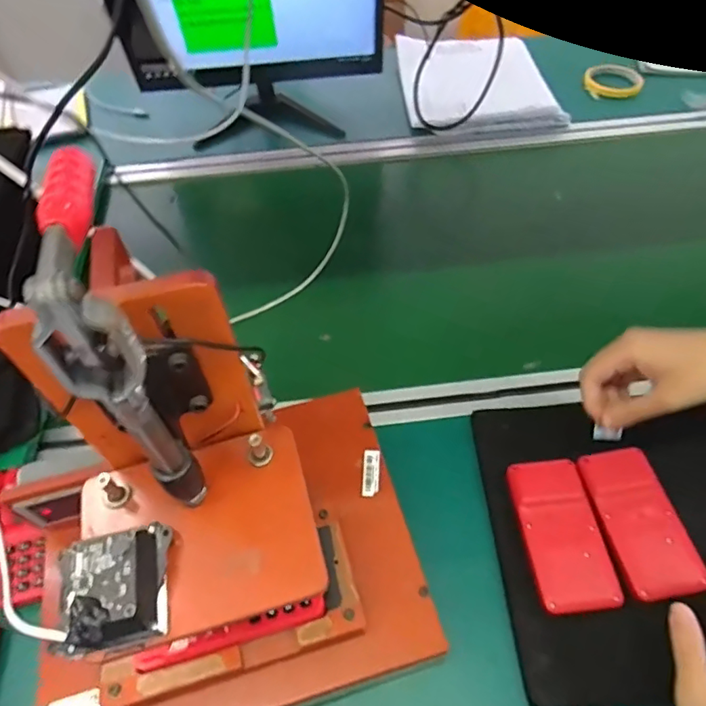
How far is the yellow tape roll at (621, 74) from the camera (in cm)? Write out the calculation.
Edges: (582, 81), (644, 81)
Real span ≈ 10.6 cm
Span in pixels = 644 − 582 = 62 px
Focal length ≈ 540 px
Depth = focal length × real span ÷ span in pixels = 540 × 10.6 ÷ 62 = 92.3 cm
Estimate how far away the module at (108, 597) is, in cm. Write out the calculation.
Edges: (115, 532), (115, 651)
Real span ≈ 6.4 cm
Span in pixels = 651 − 532 = 119 px
Depth = focal length × real span ÷ span in pixels = 540 × 6.4 ÷ 119 = 29.0 cm
